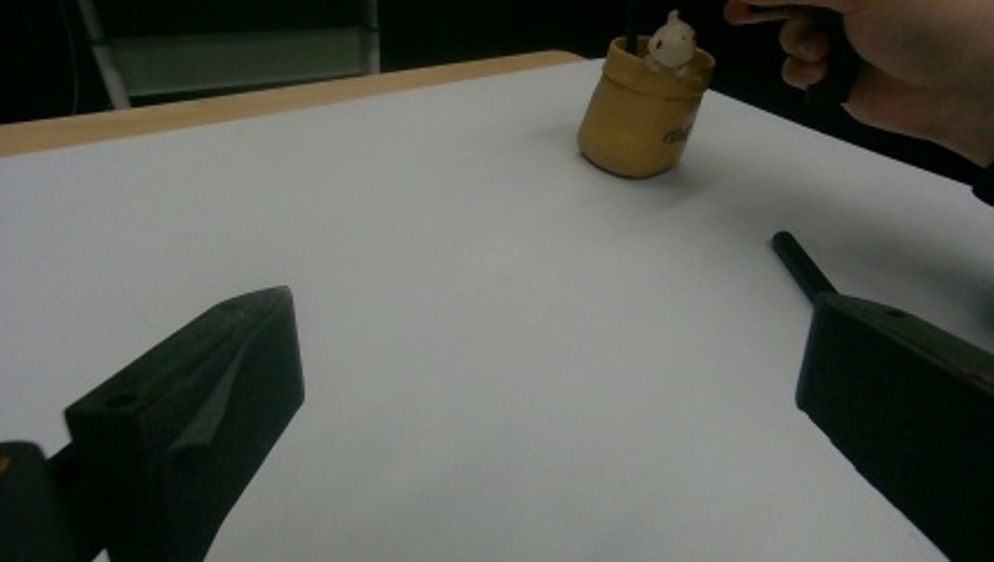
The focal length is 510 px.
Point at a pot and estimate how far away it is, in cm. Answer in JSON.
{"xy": [643, 111], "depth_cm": 33.1}
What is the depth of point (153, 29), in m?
1.37
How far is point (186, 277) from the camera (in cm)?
23.2
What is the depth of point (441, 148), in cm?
36.7
